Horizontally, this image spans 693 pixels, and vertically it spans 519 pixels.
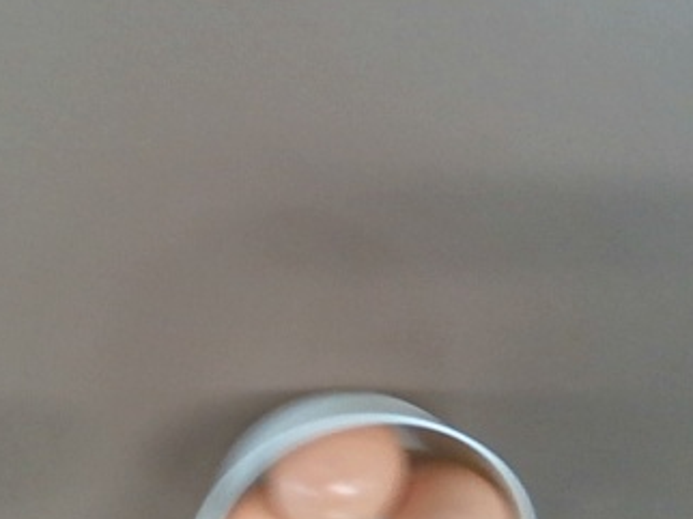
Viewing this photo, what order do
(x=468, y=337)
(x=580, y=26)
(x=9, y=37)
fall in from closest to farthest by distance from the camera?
(x=9, y=37)
(x=580, y=26)
(x=468, y=337)

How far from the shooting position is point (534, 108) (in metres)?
0.290

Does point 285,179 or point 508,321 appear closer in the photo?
point 285,179

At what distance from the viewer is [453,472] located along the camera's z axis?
0.934 ft

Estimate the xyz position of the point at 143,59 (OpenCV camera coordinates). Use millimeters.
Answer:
(-64, -63, 263)

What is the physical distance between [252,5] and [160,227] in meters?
0.077

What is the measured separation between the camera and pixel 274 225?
0.284 m

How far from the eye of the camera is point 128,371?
0.288 m

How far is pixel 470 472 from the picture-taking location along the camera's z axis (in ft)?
0.939

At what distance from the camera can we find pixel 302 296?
11.52 inches

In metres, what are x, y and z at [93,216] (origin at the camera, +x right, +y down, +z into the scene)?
(-0.084, -0.014, 0.273)

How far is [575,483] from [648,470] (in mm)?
30

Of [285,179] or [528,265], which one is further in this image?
[528,265]

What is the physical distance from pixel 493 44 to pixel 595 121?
0.148ft

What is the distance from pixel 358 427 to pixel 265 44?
0.414ft

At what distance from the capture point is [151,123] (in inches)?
10.57

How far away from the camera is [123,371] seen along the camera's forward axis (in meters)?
0.288

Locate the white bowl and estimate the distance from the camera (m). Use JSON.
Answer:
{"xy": [508, 487], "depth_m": 0.290}
